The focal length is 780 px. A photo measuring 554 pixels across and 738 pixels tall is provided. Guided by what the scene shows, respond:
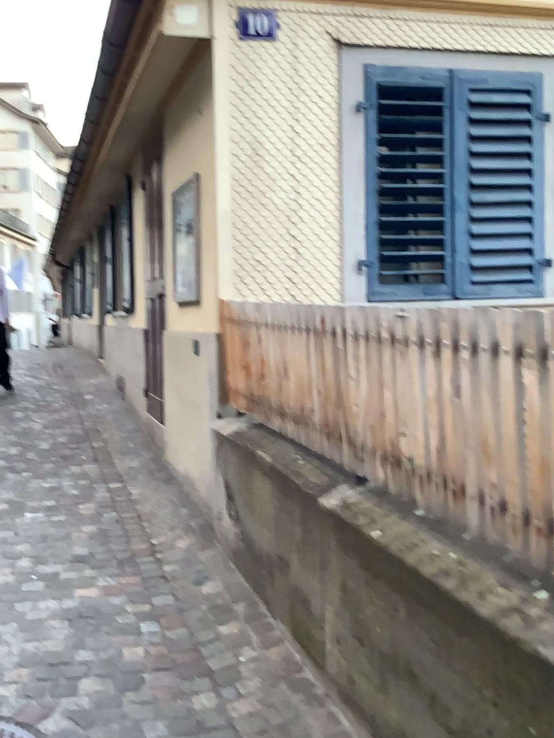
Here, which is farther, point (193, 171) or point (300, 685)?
point (193, 171)

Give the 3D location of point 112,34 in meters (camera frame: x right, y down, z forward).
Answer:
(-0.93, -1.89, 4.32)

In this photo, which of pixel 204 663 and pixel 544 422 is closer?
pixel 544 422

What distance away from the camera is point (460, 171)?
172 inches

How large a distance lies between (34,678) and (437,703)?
4.80ft

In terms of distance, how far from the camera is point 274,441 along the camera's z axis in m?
3.27

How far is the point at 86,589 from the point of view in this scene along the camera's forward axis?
3433 mm

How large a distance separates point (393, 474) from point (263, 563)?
1.14 m

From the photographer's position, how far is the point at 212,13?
3957mm

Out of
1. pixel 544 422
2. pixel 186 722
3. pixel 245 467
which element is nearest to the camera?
pixel 544 422

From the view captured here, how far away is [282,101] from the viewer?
13.4 feet

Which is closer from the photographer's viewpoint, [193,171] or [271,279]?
[271,279]

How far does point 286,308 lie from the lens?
9.73 ft

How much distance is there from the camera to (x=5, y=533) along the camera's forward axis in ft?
13.4

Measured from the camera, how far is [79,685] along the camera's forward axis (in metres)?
2.67

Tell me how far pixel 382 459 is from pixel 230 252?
198 cm

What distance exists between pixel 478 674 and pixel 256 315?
1759 millimetres

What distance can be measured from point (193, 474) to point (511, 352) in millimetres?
3139

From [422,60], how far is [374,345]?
2.56 meters

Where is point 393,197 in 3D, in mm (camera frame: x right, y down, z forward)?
(642, -946, 4285)

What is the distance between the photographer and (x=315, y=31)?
4.10m

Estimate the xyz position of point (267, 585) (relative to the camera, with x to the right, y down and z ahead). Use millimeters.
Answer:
(-39, 871, 3211)

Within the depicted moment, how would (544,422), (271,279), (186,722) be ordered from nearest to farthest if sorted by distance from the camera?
(544,422) → (186,722) → (271,279)
